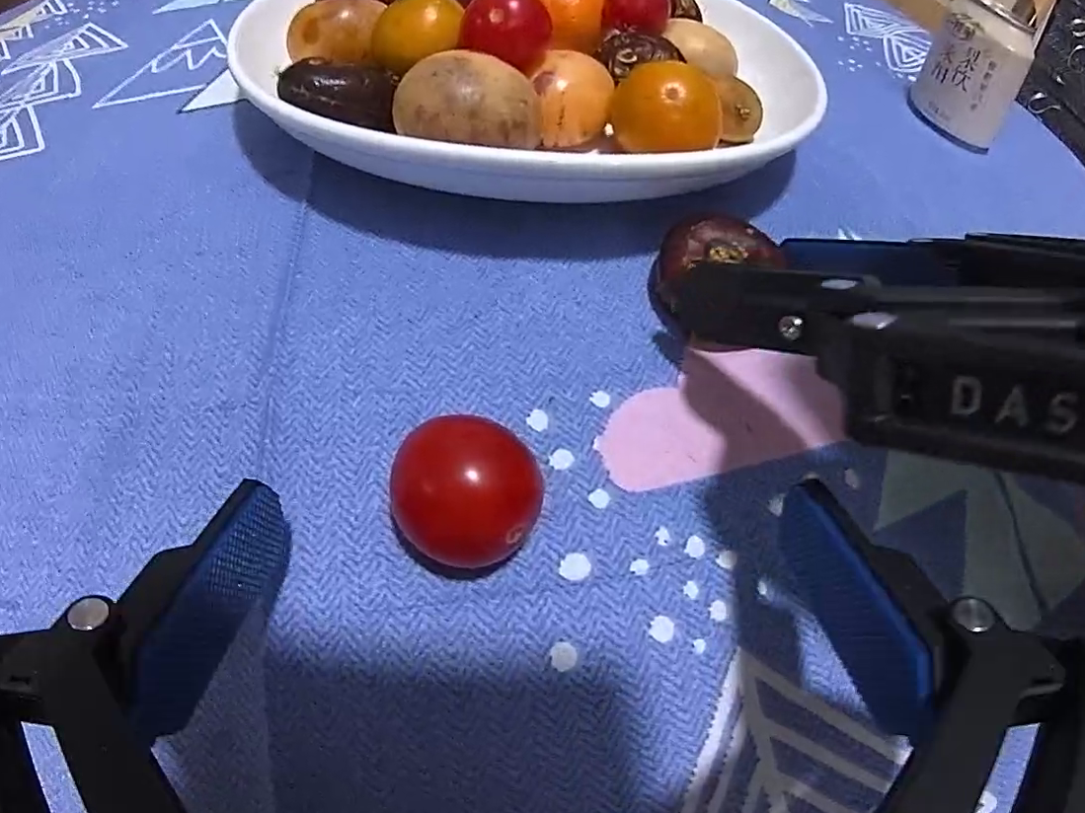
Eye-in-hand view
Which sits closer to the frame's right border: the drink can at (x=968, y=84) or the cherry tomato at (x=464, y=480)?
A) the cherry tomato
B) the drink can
B)
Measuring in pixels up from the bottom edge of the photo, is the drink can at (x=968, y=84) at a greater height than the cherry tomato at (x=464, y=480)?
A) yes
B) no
A)
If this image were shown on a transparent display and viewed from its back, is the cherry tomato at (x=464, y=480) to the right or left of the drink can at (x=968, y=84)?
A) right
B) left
A)
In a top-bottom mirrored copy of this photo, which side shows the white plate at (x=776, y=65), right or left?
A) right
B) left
A)
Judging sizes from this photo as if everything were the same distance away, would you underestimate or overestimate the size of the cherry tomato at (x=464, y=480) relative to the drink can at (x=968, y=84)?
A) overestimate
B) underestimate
A)
